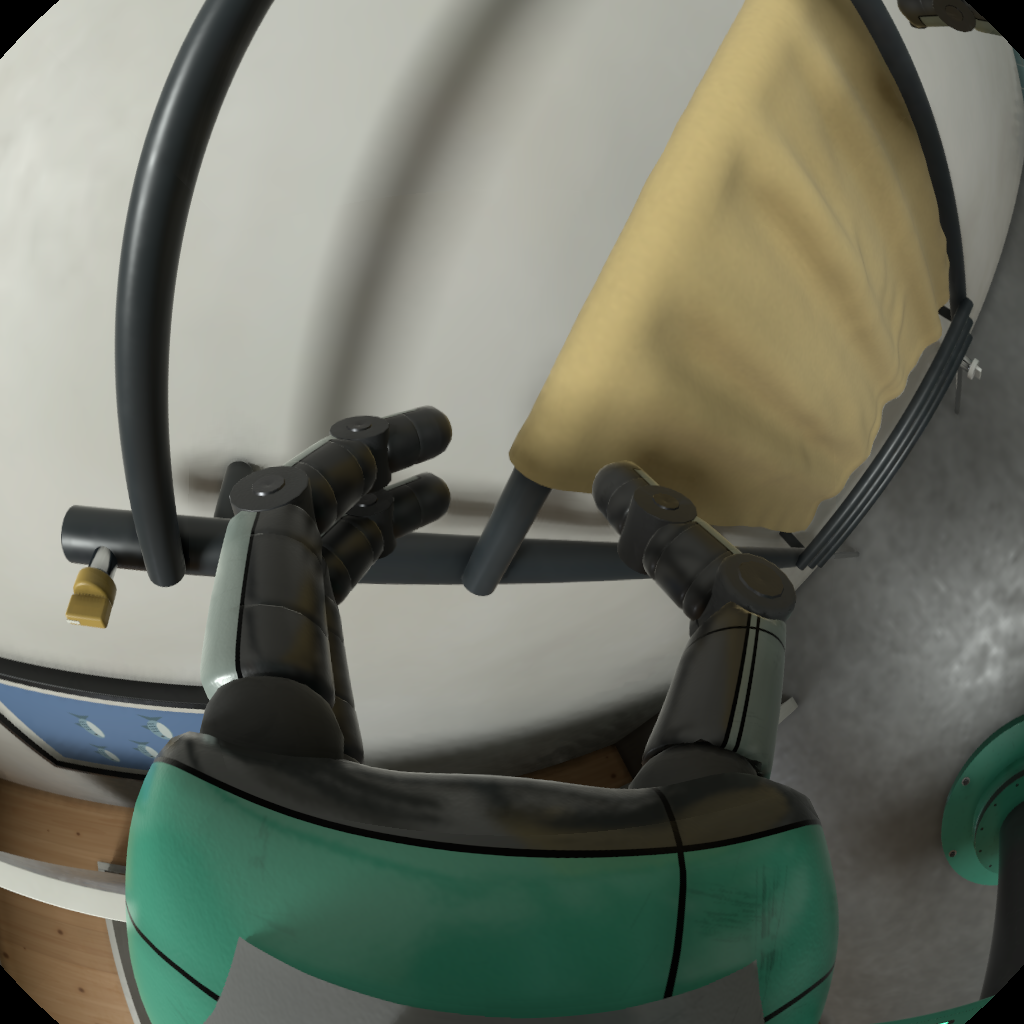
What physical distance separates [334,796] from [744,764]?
2.10 inches

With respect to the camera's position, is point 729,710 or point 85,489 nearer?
point 729,710

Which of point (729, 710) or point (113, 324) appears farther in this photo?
point (113, 324)

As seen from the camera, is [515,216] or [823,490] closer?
[515,216]

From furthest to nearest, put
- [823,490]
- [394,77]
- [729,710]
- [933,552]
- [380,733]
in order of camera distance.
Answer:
[933,552] > [380,733] > [823,490] > [394,77] > [729,710]

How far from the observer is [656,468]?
0.216 m

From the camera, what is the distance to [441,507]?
0.128 meters

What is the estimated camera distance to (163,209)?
0.212 ft

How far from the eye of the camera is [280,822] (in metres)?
0.023

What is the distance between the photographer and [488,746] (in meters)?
0.865

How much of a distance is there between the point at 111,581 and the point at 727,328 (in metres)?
0.316

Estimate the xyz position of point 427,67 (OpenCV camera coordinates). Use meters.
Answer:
(-0.042, -0.220, 0.115)

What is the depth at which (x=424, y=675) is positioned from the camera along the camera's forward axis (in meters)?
0.501

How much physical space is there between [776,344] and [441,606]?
1.200 feet

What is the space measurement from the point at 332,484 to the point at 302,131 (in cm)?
19.1

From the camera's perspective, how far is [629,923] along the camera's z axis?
18 mm

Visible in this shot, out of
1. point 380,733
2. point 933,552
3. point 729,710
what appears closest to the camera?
point 729,710

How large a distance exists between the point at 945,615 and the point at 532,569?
1.204m

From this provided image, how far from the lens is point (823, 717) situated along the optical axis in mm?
890

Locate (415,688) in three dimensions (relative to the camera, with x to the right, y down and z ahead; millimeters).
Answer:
(-132, 242, 519)

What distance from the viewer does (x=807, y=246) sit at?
0.461ft

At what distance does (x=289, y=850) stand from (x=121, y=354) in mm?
149

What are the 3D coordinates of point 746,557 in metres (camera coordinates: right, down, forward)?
(0.055, 0.011, 0.085)
